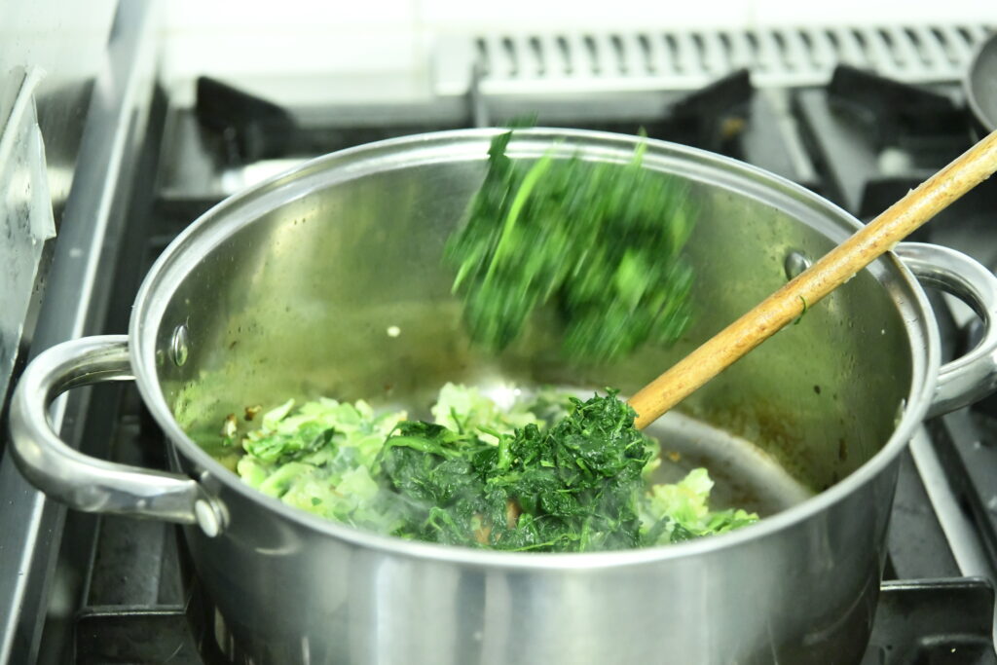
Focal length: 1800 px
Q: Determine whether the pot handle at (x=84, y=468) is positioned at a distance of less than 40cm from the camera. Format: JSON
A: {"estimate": false}
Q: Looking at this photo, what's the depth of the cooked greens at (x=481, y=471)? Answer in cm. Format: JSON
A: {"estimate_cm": 72.4}
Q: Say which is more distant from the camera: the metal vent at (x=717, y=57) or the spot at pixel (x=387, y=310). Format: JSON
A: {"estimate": "metal vent at (x=717, y=57)"}
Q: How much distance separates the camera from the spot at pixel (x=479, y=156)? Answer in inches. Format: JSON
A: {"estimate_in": 31.2}
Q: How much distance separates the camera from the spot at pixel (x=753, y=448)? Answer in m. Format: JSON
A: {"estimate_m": 0.842}
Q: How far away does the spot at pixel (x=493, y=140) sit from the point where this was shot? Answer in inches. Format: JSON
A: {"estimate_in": 30.8}
